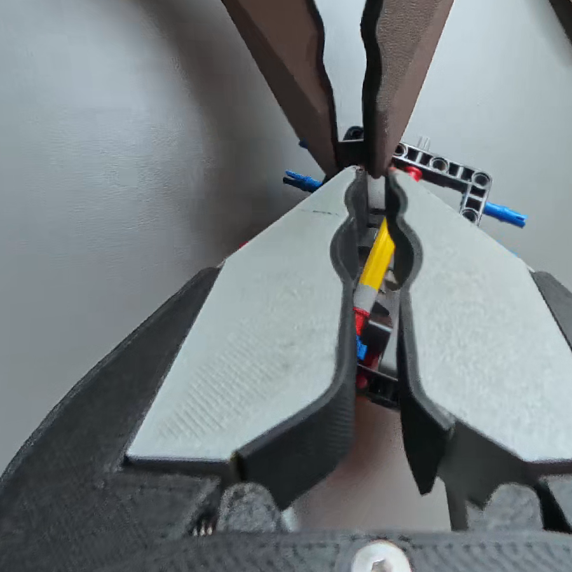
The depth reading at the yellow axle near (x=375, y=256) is 0.155 m.
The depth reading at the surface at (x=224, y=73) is 0.206 m.
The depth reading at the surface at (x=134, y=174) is 0.193 m.
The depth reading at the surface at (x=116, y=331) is 0.182 m.
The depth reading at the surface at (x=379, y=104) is 0.130 m.
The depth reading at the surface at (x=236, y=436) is 0.072 m.
